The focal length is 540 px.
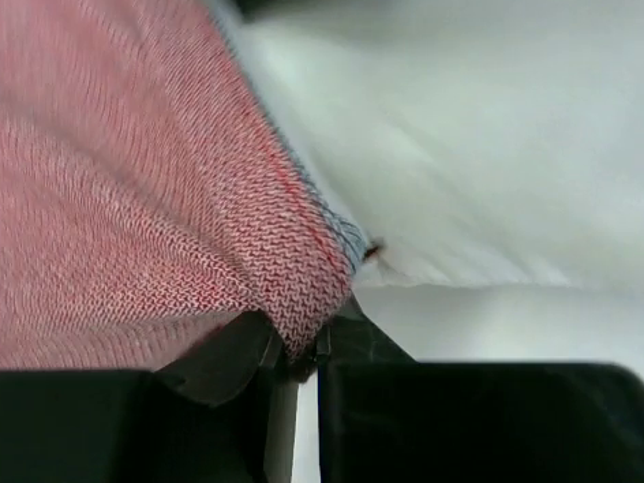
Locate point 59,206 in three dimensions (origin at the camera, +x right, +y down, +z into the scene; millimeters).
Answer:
(-105, -14, 212)

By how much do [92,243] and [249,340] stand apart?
0.429 ft

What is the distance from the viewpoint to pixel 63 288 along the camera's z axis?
203 mm

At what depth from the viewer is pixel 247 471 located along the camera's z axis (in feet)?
0.218

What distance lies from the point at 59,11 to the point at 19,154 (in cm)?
6.8

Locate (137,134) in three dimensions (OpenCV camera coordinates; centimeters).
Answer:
(-7.2, -4.1, 20.5)

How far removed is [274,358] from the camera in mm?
93

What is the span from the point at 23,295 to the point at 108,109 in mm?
80

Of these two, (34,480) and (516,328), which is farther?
(516,328)

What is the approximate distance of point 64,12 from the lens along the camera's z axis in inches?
9.25

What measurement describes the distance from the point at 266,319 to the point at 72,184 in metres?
0.141

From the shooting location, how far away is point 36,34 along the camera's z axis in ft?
0.783

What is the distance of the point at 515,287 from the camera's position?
342mm

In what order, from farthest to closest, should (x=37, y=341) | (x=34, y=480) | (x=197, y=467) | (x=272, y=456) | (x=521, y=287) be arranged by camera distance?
(x=521, y=287)
(x=37, y=341)
(x=272, y=456)
(x=197, y=467)
(x=34, y=480)

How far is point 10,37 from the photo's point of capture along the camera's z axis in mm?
243

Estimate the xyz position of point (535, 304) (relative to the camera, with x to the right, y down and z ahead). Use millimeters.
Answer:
(134, 41, 342)

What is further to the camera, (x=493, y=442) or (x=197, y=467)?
(x=197, y=467)

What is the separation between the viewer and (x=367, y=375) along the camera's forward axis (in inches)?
1.54

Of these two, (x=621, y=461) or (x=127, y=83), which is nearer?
(x=621, y=461)

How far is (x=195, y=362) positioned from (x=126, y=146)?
0.145 metres

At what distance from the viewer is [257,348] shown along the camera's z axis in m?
0.091

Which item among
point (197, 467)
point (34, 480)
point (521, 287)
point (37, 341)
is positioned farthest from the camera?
point (521, 287)

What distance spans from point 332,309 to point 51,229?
0.145 meters
